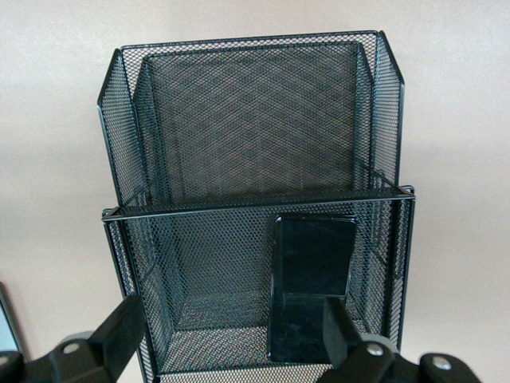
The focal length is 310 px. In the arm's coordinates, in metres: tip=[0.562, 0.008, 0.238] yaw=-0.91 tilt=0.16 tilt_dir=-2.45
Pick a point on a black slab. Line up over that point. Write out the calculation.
Black slab: pixel (310, 287)
Where the gripper would land: (245, 189)
Error right in the picture ≈ 0.060 m
Error up in the picture ≈ -0.057 m
Picture right, in the arm's axes = (cos(yaw), sin(yaw)) = (cos(-0.91), sin(-0.91)) = (0.614, -0.790)
Picture up, in the arm's axes = (-sin(yaw), cos(yaw)) = (0.790, 0.614)
Move = error right · picture right + error up · picture up = 0.060 · (0.614, -0.790) + (-0.057) · (0.790, 0.614) = (-0.008, -0.082) m
Goal = tip + move = (0.562, 0.008) + (-0.008, -0.082) = (0.554, -0.074) m
Length of the move = √((-0.008)² + (-0.082)²) = 0.082 m
Lined up before moving (within 0.02 m)? 0.082 ≥ 0.02, so no
